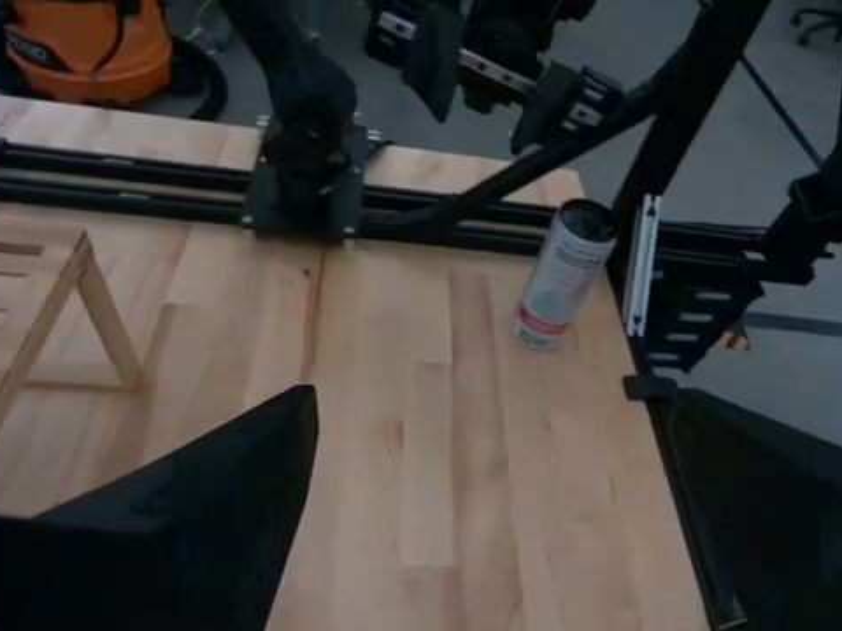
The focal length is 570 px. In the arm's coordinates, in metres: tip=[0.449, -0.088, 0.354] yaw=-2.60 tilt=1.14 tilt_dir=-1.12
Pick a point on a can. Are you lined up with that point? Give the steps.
Can: pixel (583, 233)
Where the gripper would land if it went straight down: below the picture
Offset right in the picture ≈ 0.130 m
Offset up in the picture ≈ 0.327 m
Picture right, in the arm's axes = (cos(yaw), sin(yaw)) = (cos(-2.60), sin(-2.60)) = (-0.857, -0.516)
Picture up, in the arm's axes = (-sin(yaw), cos(yaw)) = (0.516, -0.857)
Move = offset right × picture right + offset up × picture up = 0.130 × (-0.857, -0.516) + 0.327 × (0.516, -0.857) = (0.057, -0.347) m
New position = tip + move = (0.449, -0.088) + (0.057, -0.347) = (0.506, -0.435) m
Length of the move = √(0.057² + (-0.347)²) = 0.352 m
Lined up (within 0.02 m)? 0.352 ≥ 0.02, so no
